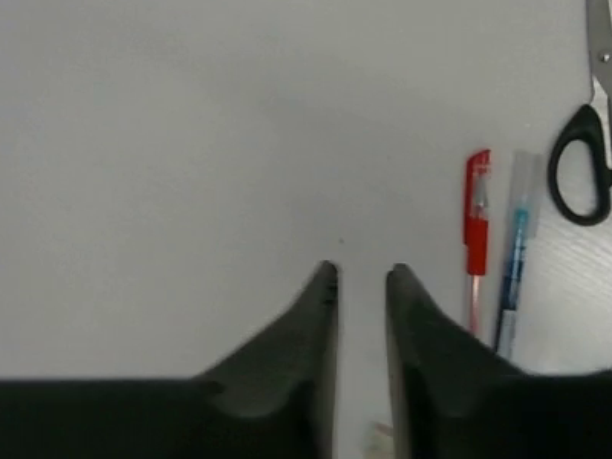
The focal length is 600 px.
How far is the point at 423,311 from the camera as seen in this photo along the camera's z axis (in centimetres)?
10.7

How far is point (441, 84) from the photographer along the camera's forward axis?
12.40 inches

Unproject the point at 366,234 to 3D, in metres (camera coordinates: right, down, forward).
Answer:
(0.034, 0.003, 0.332)

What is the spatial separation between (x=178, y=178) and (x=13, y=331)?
15.2 cm

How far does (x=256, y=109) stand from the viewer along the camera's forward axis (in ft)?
1.150

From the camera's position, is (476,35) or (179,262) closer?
(476,35)

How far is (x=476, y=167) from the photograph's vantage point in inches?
12.13

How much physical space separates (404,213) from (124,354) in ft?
0.631

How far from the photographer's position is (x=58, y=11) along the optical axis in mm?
392

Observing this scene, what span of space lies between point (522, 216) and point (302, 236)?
0.398ft

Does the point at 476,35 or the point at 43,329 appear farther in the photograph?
the point at 43,329

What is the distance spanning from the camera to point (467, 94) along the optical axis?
0.311 metres

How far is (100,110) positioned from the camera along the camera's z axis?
0.384 metres

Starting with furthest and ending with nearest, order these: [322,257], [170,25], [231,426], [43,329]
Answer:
1. [43,329]
2. [170,25]
3. [322,257]
4. [231,426]

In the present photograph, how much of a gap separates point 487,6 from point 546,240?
128mm

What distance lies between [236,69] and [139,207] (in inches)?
4.03

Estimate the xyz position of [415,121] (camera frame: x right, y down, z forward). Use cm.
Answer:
(6.0, -5.9, 32.0)

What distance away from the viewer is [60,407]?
0.036 metres

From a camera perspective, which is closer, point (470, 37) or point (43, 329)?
point (470, 37)

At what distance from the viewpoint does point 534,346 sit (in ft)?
1.000

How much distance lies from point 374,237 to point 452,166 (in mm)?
58

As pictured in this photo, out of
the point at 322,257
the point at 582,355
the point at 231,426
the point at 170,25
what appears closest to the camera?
the point at 231,426

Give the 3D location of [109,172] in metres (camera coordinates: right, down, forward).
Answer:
(-0.120, -0.036, 0.384)
